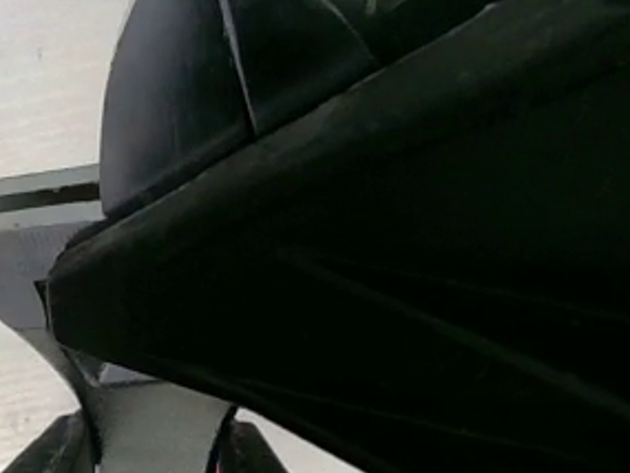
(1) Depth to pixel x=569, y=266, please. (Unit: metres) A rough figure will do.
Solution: 0.08 m.
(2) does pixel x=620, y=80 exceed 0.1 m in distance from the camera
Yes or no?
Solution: No.
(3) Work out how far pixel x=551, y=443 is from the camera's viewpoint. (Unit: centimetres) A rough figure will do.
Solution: 9 cm.
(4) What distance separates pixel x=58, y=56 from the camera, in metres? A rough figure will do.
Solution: 0.20 m.
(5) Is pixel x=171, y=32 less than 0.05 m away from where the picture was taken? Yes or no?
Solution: No.
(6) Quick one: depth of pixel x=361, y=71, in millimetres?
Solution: 105 mm.
